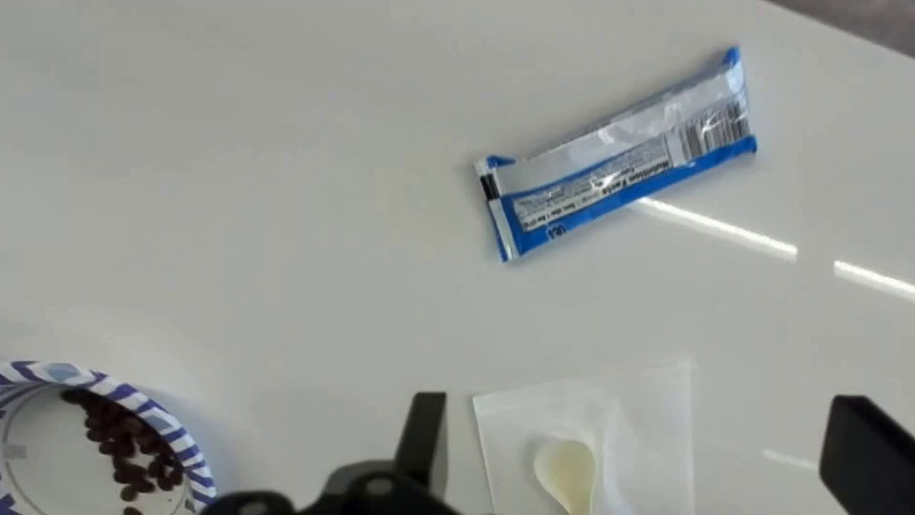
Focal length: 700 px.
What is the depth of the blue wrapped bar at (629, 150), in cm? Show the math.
Real size ≈ 13.2 cm
Edges: (488, 214), (747, 97)
Size in the image = √((747 − 488)² + (214 − 97)²) = 284 px
Depth = focal length × real size / size in the image = 700 × 13.2 / 284 = 32.5 cm
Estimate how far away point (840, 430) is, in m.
0.152
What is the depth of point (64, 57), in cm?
31.3
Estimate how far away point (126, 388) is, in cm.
34.1
